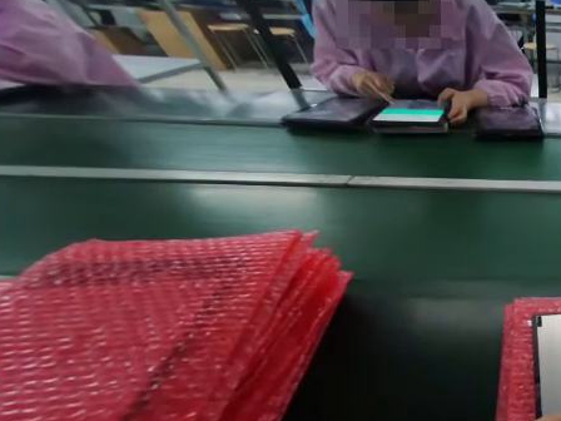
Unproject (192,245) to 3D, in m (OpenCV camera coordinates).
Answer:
(-0.078, 0.044, 0.514)

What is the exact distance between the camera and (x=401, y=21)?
43.91 inches

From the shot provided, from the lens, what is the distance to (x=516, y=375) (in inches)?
12.66

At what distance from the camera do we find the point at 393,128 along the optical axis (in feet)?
3.35

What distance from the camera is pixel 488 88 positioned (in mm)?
1116

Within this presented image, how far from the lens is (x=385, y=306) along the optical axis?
129.6cm

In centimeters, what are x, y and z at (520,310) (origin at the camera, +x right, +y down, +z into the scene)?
(19.8, 12.7, 39.6)

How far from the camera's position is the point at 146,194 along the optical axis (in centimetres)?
156.0

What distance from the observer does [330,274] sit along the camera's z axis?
480mm

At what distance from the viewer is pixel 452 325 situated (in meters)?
1.22

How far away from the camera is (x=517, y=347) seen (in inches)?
13.83

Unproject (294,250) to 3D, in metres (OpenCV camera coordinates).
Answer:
(-0.003, 0.046, 0.474)
